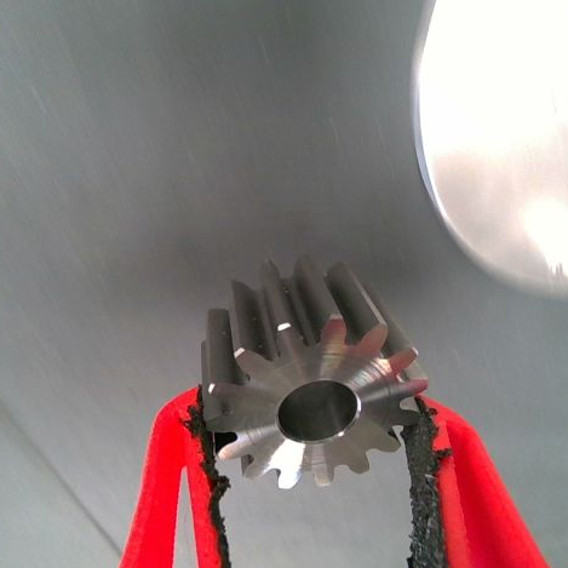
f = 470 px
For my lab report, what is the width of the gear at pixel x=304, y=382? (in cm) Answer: 3.8
